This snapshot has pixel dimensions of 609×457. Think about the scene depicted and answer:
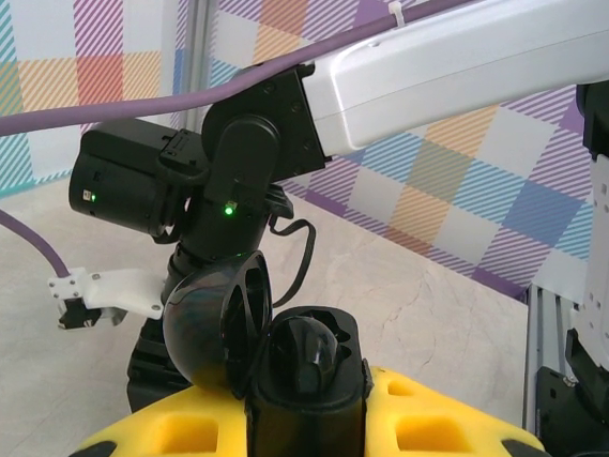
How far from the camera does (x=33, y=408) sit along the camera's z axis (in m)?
0.35

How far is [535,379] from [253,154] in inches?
19.16

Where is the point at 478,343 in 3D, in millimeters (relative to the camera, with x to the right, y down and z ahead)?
(232, 153, 554)

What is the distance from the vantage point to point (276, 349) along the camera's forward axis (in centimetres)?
7.8

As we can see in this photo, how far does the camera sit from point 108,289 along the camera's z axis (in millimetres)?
301

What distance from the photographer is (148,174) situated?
0.27 meters

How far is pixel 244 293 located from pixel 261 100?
0.17 meters

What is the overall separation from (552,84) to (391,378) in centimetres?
21.6

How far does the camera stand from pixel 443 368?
1.635 ft

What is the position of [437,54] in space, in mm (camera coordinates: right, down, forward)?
(70, -92, 221)

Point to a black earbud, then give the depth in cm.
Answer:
(316, 355), 7.2 cm

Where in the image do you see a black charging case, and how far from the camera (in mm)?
[310, 417], 64 mm

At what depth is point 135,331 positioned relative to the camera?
0.44 meters

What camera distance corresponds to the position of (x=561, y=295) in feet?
2.31

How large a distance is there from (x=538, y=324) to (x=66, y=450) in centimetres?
61.5

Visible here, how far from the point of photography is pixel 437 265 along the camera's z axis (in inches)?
27.20

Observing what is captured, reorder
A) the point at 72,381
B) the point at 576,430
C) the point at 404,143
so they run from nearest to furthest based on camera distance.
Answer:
1. the point at 72,381
2. the point at 576,430
3. the point at 404,143

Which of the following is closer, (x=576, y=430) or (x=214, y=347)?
(x=214, y=347)

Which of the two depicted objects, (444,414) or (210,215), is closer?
(444,414)
